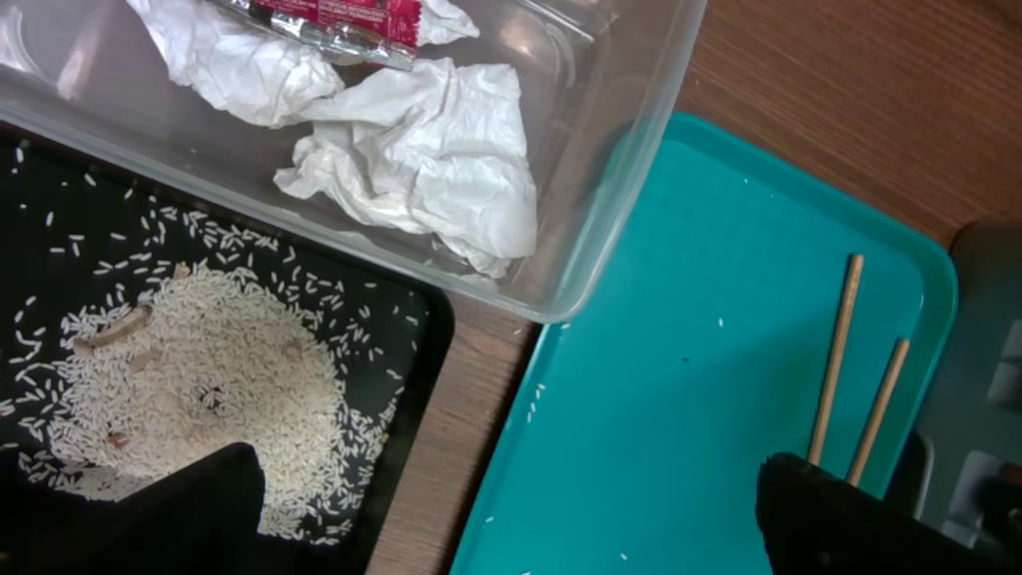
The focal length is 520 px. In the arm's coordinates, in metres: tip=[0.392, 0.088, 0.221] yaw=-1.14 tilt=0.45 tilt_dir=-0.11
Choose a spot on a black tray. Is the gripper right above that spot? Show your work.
Black tray: pixel (43, 182)
Going straight down, the gripper lands at: (421, 317)
Error right in the image ≈ -0.189 m
Error up in the image ≈ 0.074 m
Image right, in the arm's axes = (cos(yaw), sin(yaw)) = (cos(-1.14), sin(-1.14)) = (0.418, -0.909)
Image up, in the arm's axes = (-sin(yaw), cos(yaw)) = (0.909, 0.418)
Move = error right × image right + error up × image up = -0.189 × (0.418, -0.909) + 0.074 × (0.909, 0.418) = (-0.012, 0.203) m
Target = tip + move = (0.392, 0.088) + (-0.012, 0.203) = (0.380, 0.291) m
Length of the move = √((-0.012)² + 0.203²) = 0.203 m
Lined up (within 0.02 m)? 0.203 ≥ 0.02, so no
